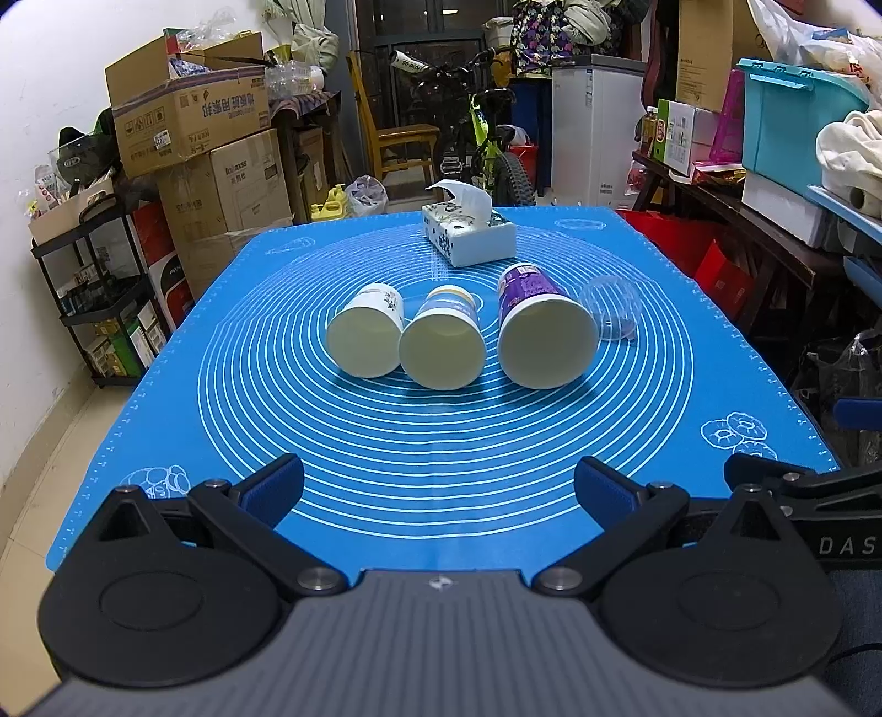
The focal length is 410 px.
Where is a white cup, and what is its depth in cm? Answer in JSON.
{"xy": [366, 336], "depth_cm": 33.7}
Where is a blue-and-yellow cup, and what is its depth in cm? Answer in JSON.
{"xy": [444, 342], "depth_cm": 31.8}
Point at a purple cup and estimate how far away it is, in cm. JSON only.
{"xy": [543, 330], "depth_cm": 30.6}
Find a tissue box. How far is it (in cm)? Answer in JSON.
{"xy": [469, 235], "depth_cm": 49.4}
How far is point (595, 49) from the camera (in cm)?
161.0
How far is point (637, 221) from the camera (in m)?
1.12
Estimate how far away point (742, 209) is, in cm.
71.9
